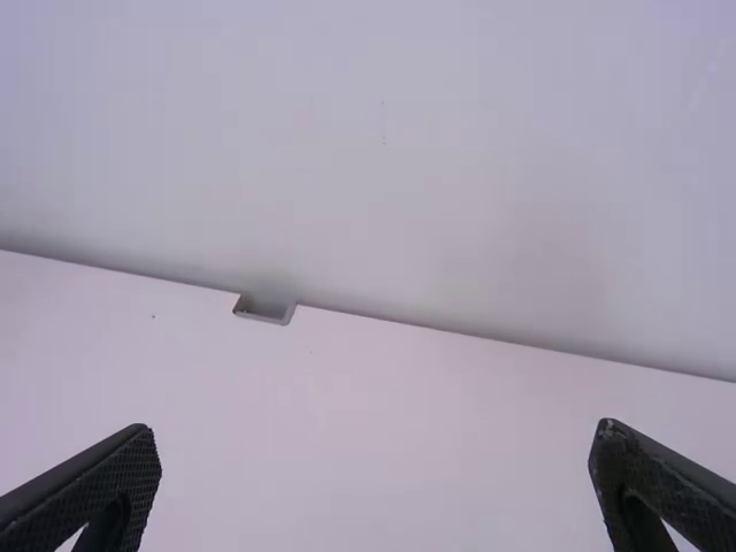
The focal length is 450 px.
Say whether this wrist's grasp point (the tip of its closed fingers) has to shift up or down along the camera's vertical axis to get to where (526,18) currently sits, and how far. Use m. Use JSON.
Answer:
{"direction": "up", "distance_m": 0.203}

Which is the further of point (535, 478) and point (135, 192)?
point (135, 192)

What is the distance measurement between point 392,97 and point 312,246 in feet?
0.59

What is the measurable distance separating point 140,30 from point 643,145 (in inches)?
15.30

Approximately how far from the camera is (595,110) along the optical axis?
316mm

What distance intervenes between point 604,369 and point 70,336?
0.55 metres

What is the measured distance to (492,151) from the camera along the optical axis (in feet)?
1.16

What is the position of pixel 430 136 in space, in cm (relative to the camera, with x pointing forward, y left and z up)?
(35.5, -4.8, 11.4)

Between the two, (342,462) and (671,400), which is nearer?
(342,462)

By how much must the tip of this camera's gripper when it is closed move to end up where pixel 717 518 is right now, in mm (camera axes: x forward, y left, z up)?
(-34, -47, 2)

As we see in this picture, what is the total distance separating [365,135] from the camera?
367 millimetres

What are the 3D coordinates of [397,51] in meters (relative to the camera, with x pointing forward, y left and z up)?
(0.317, -0.020, 0.163)

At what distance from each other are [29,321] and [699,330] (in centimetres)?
68.0

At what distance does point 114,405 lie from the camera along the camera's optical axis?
0.41 meters

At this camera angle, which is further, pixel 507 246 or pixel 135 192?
pixel 135 192

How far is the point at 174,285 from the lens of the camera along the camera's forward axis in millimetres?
516

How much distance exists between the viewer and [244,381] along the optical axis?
43.2 cm

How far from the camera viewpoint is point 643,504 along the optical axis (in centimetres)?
7.9

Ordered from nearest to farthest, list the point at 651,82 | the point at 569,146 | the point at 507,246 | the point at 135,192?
the point at 651,82
the point at 569,146
the point at 507,246
the point at 135,192

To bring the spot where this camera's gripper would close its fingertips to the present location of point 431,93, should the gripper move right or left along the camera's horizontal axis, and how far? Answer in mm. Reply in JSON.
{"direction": "right", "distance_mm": 45}

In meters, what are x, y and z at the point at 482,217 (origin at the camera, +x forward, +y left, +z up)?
(0.398, -0.100, 0.056)

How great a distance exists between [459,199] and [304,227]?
156 millimetres

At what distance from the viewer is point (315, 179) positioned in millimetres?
407

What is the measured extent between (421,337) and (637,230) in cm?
22.2

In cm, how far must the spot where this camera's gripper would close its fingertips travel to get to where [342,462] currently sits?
30.8

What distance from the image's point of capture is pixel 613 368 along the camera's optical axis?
0.45 metres

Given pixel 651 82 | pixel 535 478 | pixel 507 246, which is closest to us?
pixel 651 82
